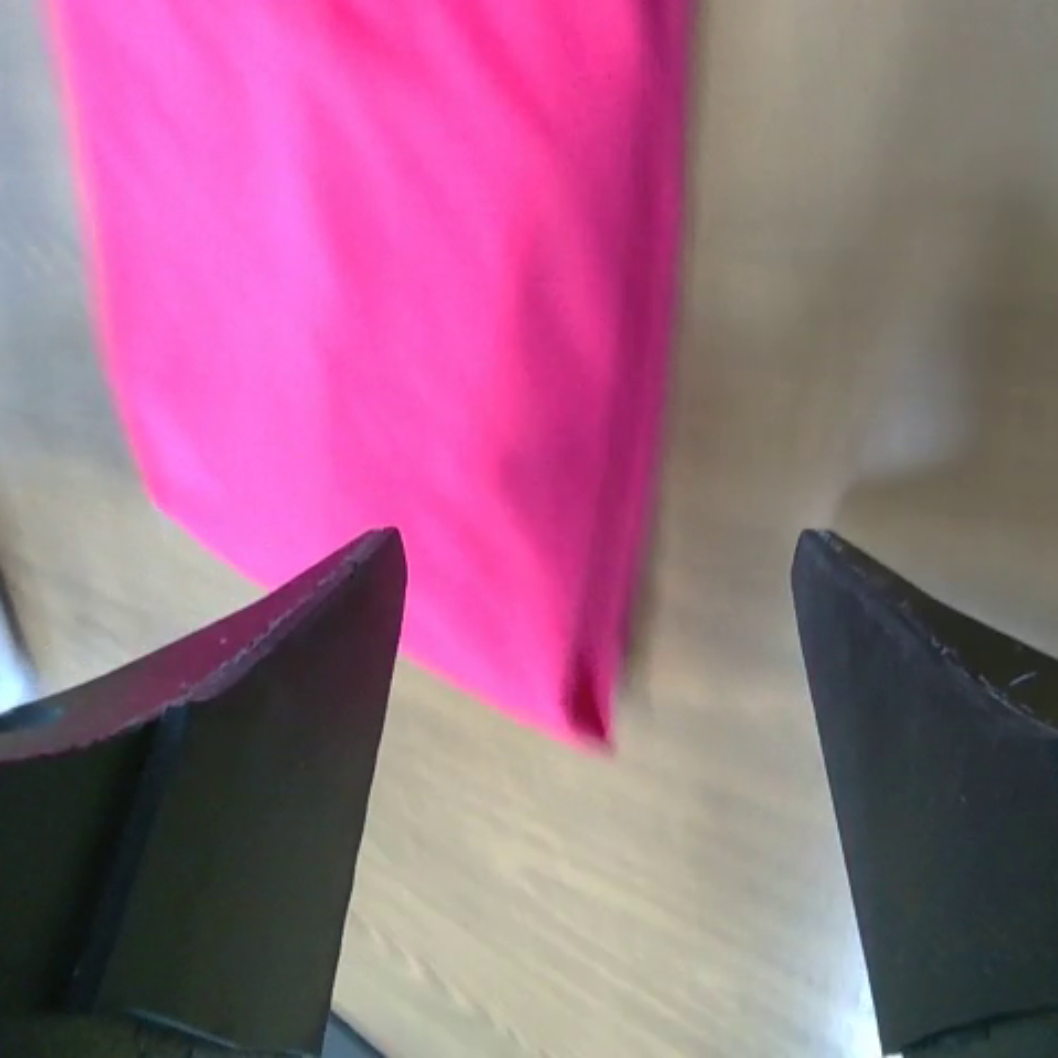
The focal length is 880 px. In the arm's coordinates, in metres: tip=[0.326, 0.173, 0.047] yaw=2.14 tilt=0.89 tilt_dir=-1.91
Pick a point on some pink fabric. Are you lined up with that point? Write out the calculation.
Pink fabric: pixel (382, 221)
Going straight down, the gripper lands at: (723, 550)
Error right in the image ≈ -0.080 m
Error up in the image ≈ 0.069 m
Image right, in the arm's axes = (cos(yaw), sin(yaw)) = (cos(2.14), sin(2.14)) = (-0.539, 0.842)
Image up, in the arm's axes = (-sin(yaw), cos(yaw)) = (-0.842, -0.539)
Move = error right × image right + error up × image up = -0.080 × (-0.539, 0.842) + 0.069 × (-0.842, -0.539) = (-0.015, -0.105) m
New position = tip + move = (0.326, 0.173) + (-0.015, -0.105) = (0.311, 0.068) m
Distance to move = √((-0.015)² + (-0.105)²) = 0.106 m
Lined up (within 0.02 m)? 0.106 ≥ 0.02, so no
